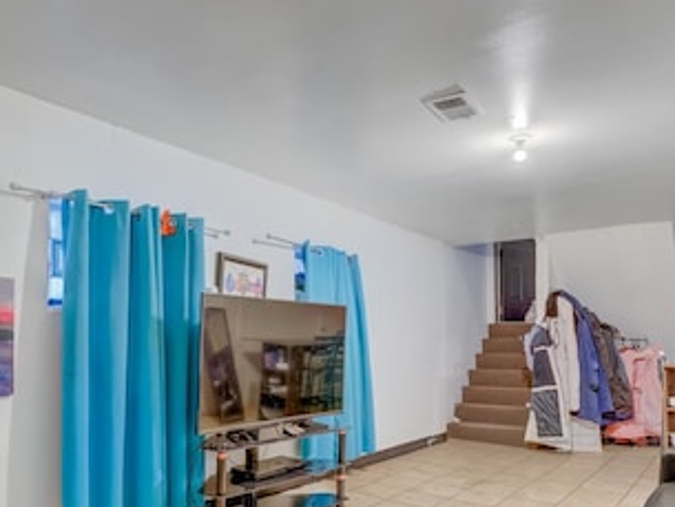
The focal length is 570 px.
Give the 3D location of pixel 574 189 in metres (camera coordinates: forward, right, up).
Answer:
(4.86, 1.89, 0.47)

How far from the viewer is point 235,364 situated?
3.37 m

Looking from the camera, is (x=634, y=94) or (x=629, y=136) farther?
(x=629, y=136)

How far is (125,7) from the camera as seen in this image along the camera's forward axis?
2.29 m

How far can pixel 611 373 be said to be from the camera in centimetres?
670

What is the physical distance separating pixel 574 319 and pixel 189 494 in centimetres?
487

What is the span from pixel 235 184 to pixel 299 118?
1.01 m

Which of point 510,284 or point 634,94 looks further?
point 510,284

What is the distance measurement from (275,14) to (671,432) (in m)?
5.00

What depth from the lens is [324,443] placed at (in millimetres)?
4423

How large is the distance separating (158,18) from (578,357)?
5.62 meters

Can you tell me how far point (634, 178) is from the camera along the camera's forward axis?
14.9ft

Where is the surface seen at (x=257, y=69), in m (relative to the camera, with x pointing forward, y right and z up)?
(2.78, -0.38, 0.82)

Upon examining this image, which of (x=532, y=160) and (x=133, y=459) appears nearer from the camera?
(x=133, y=459)

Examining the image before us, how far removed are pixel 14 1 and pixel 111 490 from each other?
2229mm

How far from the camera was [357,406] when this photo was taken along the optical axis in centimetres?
477

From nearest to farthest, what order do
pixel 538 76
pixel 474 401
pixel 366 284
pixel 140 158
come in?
pixel 538 76
pixel 140 158
pixel 366 284
pixel 474 401

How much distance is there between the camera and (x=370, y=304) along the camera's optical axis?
18.1ft

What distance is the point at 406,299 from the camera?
240 inches

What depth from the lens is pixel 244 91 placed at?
3.00 meters

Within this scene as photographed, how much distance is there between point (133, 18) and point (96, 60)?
0.43 metres

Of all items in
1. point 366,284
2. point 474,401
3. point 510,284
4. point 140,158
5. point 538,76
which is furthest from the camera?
point 510,284

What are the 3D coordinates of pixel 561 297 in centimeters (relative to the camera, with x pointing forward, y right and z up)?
(666, 253, -55)
